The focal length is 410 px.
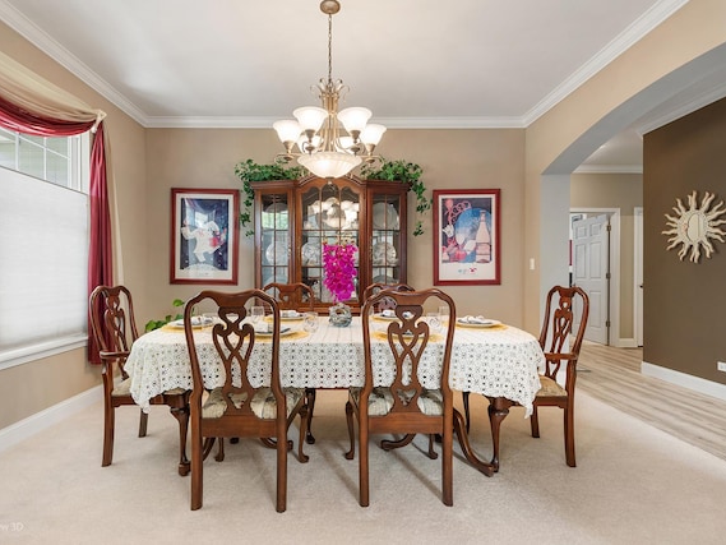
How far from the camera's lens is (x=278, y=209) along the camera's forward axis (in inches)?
157

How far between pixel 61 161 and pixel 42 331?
4.23ft

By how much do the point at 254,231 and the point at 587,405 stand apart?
3315mm

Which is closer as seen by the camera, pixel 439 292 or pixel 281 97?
pixel 439 292

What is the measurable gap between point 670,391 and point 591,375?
0.67 m

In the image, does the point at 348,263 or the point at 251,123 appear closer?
the point at 348,263

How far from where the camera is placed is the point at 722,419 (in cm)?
310

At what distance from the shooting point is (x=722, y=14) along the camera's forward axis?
2243 millimetres

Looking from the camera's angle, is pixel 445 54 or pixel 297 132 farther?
pixel 445 54

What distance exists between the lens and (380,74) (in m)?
3.32

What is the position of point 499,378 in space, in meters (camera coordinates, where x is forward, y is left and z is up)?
(1.99, -0.65, -0.51)

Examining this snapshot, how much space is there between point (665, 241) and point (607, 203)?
2.09 m

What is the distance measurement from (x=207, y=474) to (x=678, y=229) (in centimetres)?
454

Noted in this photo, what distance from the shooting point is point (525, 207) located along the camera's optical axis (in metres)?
4.44

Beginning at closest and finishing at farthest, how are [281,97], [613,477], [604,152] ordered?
[613,477]
[281,97]
[604,152]

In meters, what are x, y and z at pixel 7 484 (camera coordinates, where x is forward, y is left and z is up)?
(1.99, 1.80, -1.07)

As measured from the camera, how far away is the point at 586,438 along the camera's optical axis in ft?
8.79

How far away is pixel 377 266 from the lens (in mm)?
4053

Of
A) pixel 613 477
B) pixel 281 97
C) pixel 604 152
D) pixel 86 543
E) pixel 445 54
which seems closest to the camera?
pixel 86 543

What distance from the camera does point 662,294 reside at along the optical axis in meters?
4.25

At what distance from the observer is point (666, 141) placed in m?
4.20

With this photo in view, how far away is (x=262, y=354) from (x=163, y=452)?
1081mm

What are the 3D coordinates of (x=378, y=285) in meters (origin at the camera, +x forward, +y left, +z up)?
(3.30, -0.12, -0.10)
